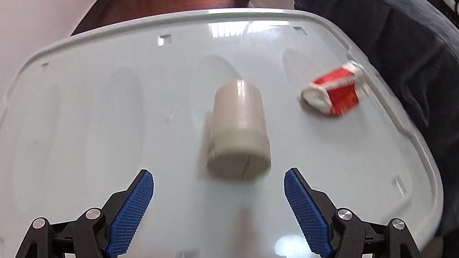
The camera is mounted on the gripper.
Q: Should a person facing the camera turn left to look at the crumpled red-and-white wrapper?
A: Yes.
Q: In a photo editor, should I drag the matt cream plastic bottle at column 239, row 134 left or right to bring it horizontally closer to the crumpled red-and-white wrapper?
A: Right.
